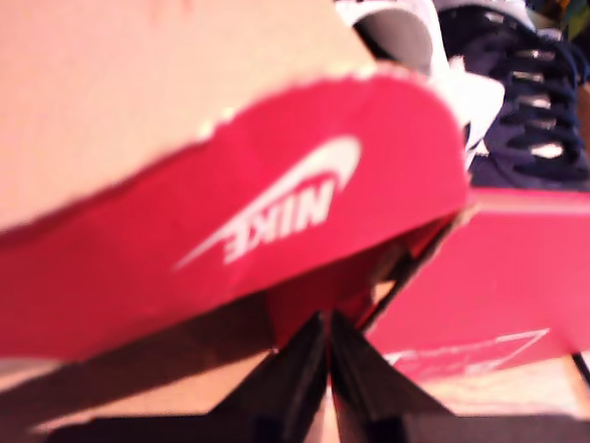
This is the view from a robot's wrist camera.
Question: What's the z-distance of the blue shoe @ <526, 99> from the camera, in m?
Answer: Roughly 0.240 m.

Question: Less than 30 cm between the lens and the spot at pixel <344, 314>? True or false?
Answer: True

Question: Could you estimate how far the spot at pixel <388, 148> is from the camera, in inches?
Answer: The depth is 2.5 in.

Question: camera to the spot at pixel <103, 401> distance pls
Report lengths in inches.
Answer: The spot at pixel <103, 401> sits about 5.9 in away.

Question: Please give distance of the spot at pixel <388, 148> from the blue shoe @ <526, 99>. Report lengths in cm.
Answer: roughly 21.5 cm

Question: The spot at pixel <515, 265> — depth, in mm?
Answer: About 111 mm.

